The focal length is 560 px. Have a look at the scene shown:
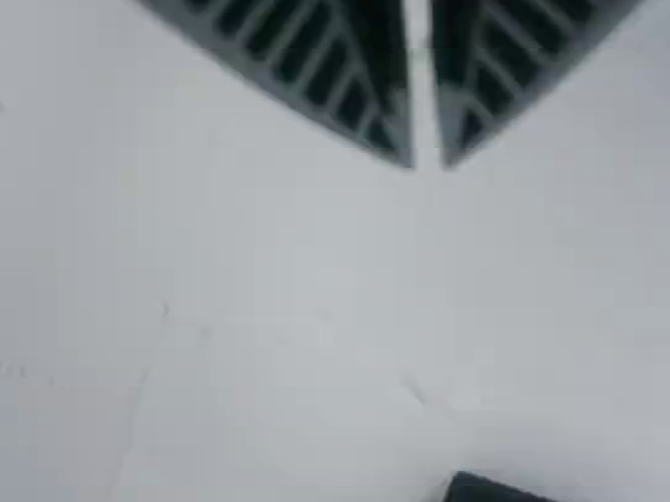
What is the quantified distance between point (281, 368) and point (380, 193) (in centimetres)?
8.6

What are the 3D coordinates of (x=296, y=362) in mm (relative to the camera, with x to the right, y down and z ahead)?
(-16, 47, 238)

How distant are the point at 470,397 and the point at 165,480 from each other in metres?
0.133

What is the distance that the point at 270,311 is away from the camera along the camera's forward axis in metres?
0.237

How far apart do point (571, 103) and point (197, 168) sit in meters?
0.165

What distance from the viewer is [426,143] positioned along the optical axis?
247mm

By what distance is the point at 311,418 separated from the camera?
0.781 feet

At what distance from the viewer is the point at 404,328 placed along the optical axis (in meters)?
0.244

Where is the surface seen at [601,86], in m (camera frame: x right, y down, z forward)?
(0.116, -0.072, 0.256)

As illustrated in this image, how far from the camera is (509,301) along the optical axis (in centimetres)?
24.9

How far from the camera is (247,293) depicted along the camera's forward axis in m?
0.237

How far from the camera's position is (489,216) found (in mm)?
249

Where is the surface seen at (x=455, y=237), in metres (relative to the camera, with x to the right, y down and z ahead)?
(0.052, -0.006, 0.247)

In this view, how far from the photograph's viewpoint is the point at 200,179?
0.775ft

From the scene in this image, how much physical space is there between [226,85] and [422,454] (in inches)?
7.00

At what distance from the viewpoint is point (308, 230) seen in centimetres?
24.0

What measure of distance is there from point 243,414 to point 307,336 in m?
0.042

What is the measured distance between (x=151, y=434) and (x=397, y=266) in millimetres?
125
